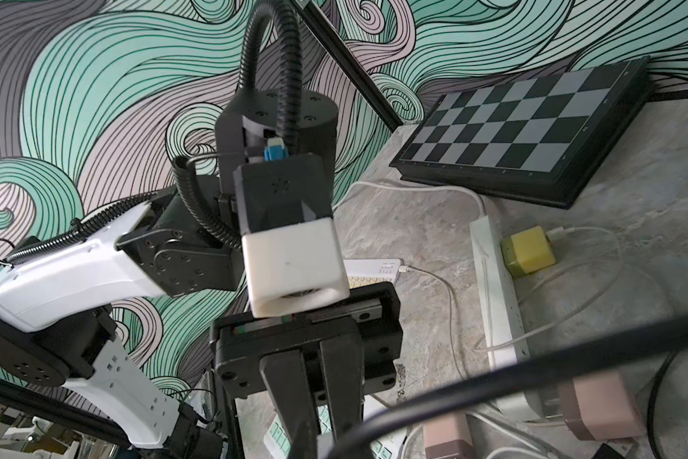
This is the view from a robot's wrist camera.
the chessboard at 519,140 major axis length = 33.5 centimeters
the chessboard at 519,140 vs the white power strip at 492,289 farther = the chessboard
